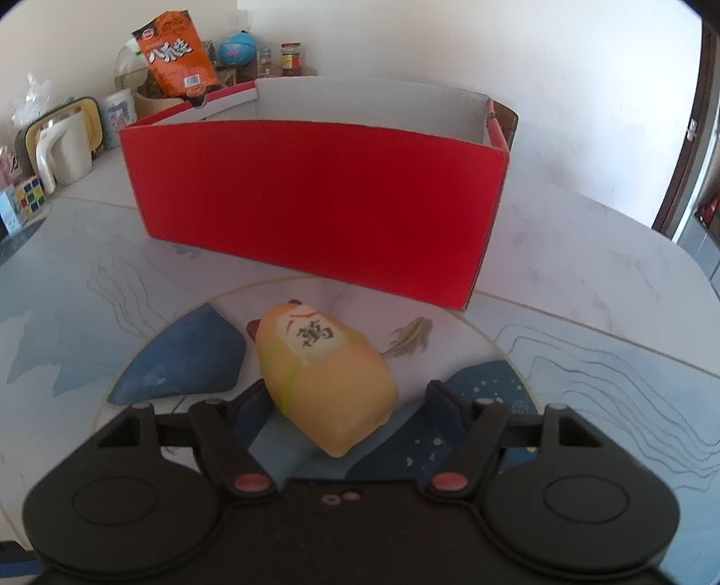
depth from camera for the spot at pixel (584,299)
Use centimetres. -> 22.1 cm
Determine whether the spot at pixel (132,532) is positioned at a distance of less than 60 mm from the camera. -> yep
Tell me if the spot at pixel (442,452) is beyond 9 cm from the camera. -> yep
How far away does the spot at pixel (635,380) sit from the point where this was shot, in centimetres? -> 16.6 cm
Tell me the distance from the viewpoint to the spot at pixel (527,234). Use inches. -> 11.1 in
